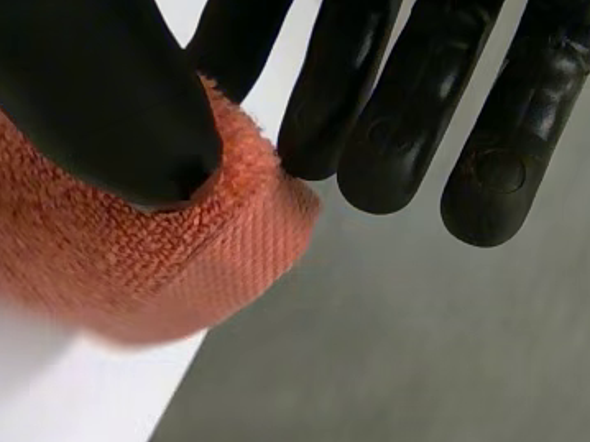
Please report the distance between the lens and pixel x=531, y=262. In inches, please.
30.1 in
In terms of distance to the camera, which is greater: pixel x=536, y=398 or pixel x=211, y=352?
pixel x=211, y=352
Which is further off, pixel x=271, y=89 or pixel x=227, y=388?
pixel x=227, y=388
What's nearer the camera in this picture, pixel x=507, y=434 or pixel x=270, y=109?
pixel x=270, y=109
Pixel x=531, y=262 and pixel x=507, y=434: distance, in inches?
11.8 in
